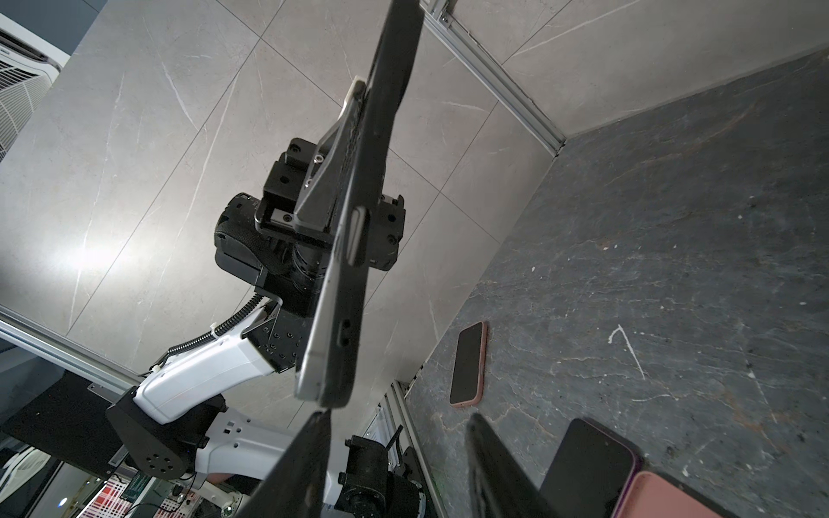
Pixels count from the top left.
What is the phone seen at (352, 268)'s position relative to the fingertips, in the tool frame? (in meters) left by 0.012 m; up by 0.045 m; forward by 0.016 m
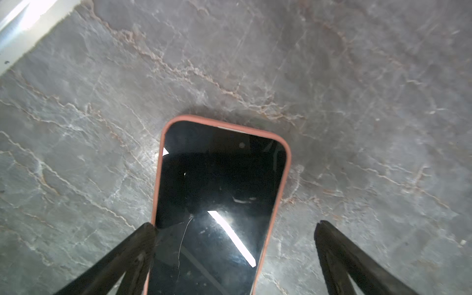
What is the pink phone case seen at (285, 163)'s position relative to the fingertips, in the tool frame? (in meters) right by 0.031 m; up by 0.032 m; forward by 0.020 m
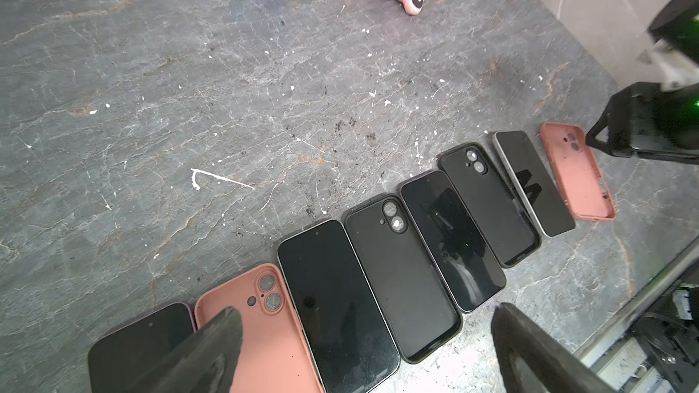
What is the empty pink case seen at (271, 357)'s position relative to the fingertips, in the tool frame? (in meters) left by 0.082 m; down by 0.142 m; forward by 0.074 m
